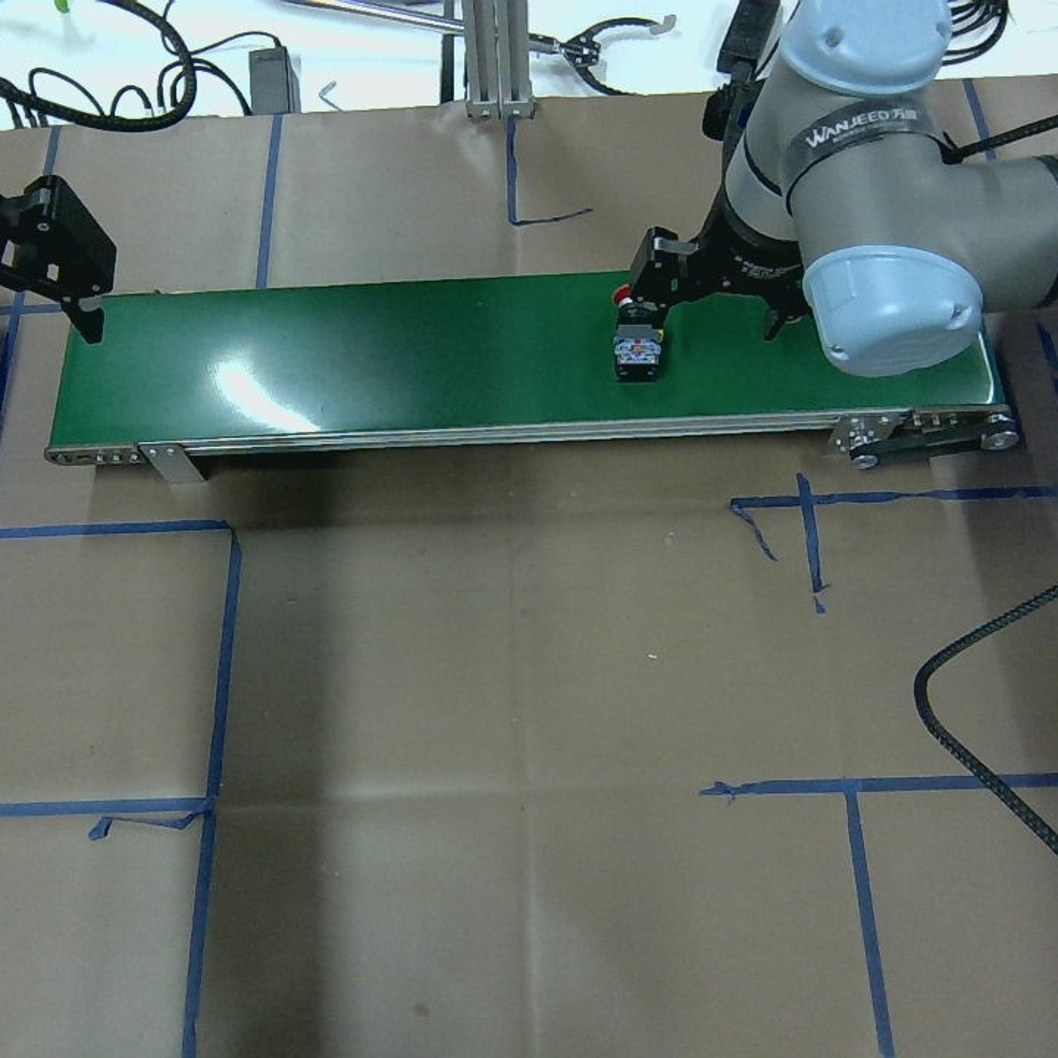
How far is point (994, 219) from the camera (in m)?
0.48
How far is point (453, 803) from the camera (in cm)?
78.7
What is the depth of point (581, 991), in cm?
72.3
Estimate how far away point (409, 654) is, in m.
0.84
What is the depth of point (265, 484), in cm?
91.0
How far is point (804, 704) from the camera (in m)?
0.80
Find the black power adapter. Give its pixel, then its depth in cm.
(274, 78), 121.2 cm
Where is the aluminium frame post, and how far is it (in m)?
(495, 33), 0.975 m
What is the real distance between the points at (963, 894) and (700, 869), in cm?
18.8
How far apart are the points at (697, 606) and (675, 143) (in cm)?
50.1
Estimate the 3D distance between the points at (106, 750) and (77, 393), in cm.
30.2
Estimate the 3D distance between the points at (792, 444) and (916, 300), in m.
0.43
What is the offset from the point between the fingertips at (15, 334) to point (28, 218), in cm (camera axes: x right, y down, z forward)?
4.7, -3.8, -8.8
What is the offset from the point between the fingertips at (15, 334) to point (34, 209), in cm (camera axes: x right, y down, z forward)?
5.4, -4.0, -9.7
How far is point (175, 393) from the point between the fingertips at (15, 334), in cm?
29.8
